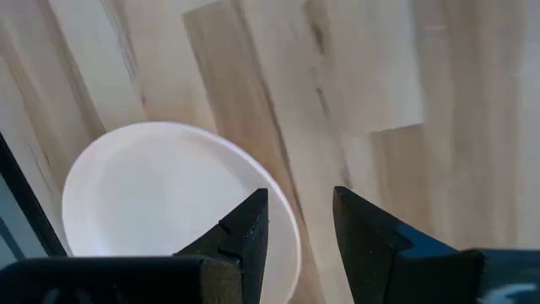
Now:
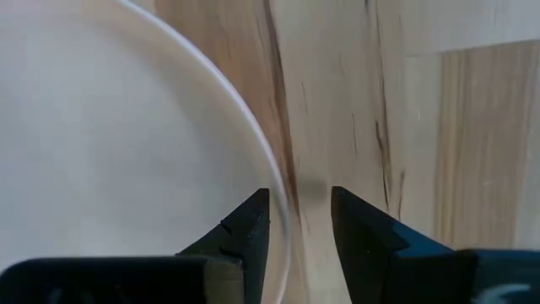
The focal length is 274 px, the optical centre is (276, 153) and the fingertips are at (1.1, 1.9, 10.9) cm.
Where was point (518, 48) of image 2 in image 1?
[412, 130]
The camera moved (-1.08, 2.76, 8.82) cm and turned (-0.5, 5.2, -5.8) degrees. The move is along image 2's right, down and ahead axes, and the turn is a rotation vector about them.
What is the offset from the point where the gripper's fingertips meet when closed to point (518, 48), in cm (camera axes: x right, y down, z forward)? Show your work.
Same point in image 1: (412, 130)
Lens distortion: small
Corrected for the turn = (412, 130) rotated by (0.5, -5.2, 5.8) degrees = (384, 141)
Disparity in x = 384 - 518 = -134 px
Pixels from centre = 384 - 276 = 108 px
Depth = (focal length × move right - pixels from centre × move ahead) / disparity = (274 × (-1.08) - 108 × 8.82) / (-134) = (-295.92 - 952.56) / (-134) = -1248.48 / (-134) = 9.3 cm
Right of the camera = (x - centre x) × depth / focal length = (518 - 276) × 9.3 / 274 = 8.2 cm
Down from the camera = (y - centre y) × depth / focal length = (48 - 153) × 9.3 / 274 = -3.6 cm
From the fingertips = (right, down, depth) - fingertips = (8.2, -3.6, 9.3) - (1.1, 1.9, 10.9) = (7.1, -5.5, -1.6) cm
Would closing now pinch that exact spot? no
